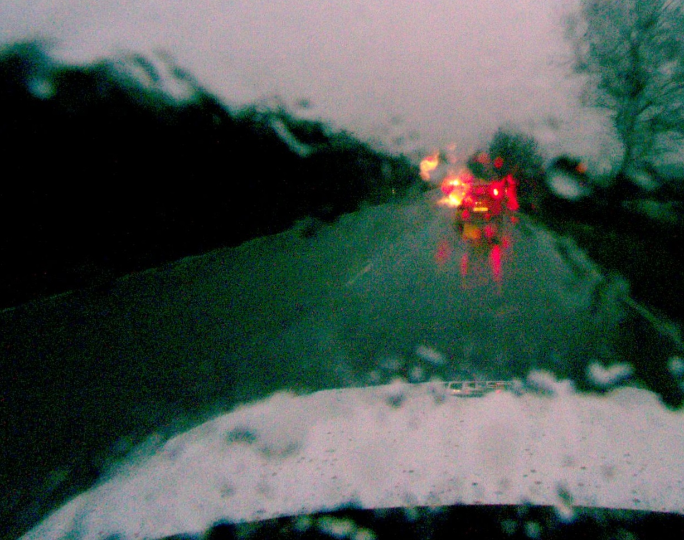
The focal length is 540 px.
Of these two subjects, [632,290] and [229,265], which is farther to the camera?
[229,265]

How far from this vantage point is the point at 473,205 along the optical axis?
1801cm

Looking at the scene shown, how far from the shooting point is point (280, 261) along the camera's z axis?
11242 mm

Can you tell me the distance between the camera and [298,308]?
6.95 metres

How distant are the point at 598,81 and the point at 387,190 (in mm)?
26418

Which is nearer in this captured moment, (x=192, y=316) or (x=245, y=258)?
(x=192, y=316)

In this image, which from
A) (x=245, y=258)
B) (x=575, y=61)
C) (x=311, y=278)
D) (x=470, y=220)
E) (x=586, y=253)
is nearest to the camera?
(x=311, y=278)

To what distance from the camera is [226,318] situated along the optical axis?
22.4ft

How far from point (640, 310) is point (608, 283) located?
1.62 metres

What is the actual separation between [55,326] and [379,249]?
6468 mm

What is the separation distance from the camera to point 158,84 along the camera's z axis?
2034cm

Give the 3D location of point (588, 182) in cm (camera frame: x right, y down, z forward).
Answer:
(1458, -493, 2978)

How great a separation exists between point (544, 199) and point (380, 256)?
30574mm

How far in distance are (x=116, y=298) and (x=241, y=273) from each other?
1.99 metres

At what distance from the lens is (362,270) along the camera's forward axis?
956cm

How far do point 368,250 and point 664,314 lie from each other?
714 centimetres

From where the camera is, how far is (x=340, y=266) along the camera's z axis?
1015 centimetres

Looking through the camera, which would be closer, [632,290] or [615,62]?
[632,290]

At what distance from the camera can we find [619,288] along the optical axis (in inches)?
273

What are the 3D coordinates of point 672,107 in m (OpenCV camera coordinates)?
(16.13, -7.68, 23.11)

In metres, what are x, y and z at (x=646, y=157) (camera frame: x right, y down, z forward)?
(16.29, -5.75, 26.08)

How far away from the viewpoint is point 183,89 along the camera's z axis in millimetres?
21713

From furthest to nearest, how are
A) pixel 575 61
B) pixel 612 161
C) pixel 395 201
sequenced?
pixel 395 201, pixel 612 161, pixel 575 61
